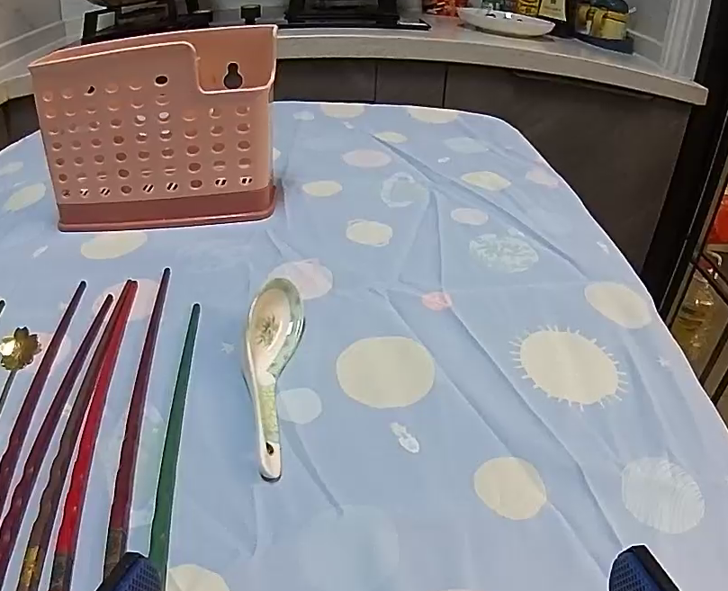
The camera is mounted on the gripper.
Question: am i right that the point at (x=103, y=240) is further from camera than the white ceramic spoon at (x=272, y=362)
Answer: Yes.

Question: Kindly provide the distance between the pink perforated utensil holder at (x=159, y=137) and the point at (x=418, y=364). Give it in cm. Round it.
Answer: 25cm.

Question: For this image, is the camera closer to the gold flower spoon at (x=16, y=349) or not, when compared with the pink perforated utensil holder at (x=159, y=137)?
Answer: Yes.

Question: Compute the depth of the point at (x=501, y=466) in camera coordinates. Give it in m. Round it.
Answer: 0.24m.

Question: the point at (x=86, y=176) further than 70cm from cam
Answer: No.

